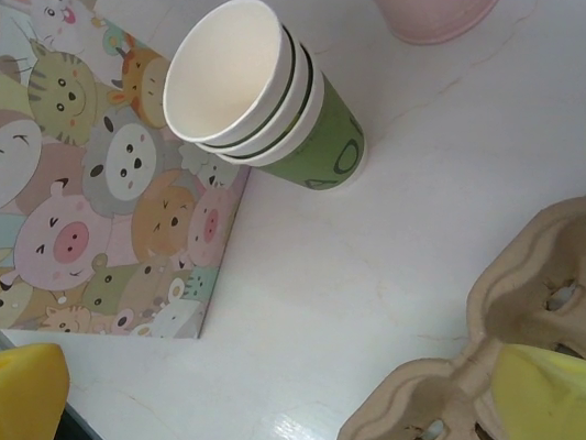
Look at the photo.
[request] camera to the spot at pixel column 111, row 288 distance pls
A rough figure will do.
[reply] Around 11 in.
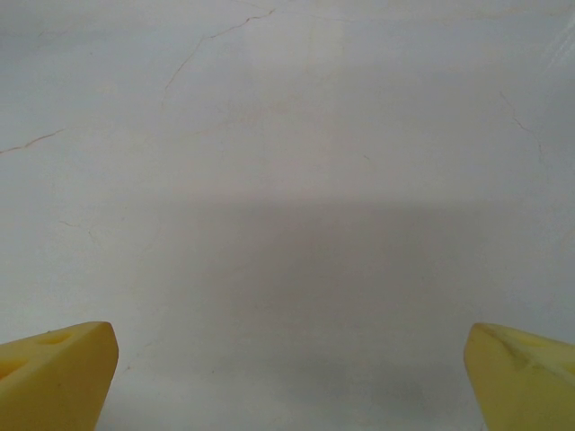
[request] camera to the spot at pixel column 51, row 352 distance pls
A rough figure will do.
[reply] Around 3 in.
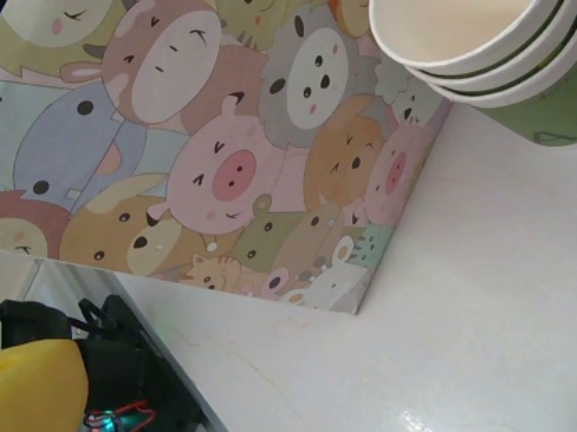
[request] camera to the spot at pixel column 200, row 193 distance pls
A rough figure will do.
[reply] Around 10 in.
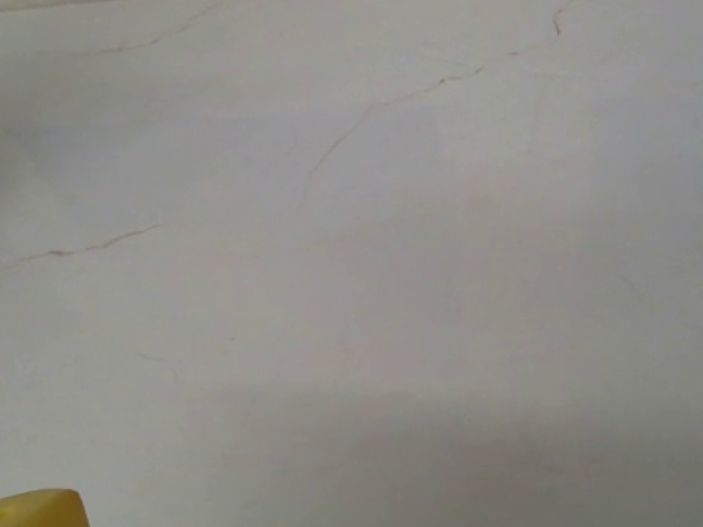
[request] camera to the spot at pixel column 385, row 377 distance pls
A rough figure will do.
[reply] Around 8 in.
